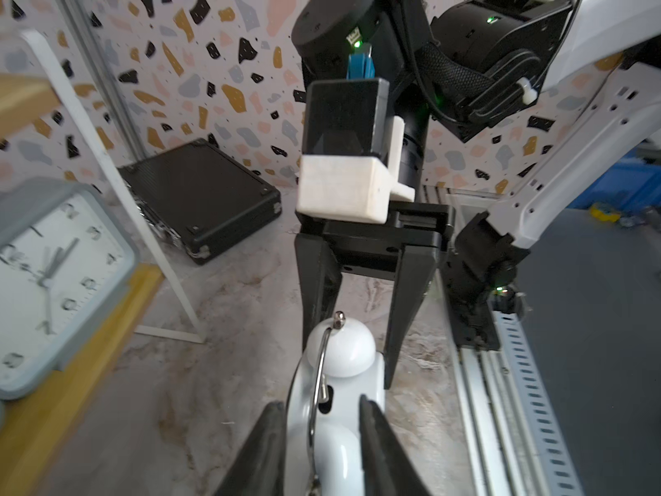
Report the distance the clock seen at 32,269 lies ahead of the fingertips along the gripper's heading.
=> 4.6in.
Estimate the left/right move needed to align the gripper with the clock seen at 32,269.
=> I'd say 8.5in to the left.
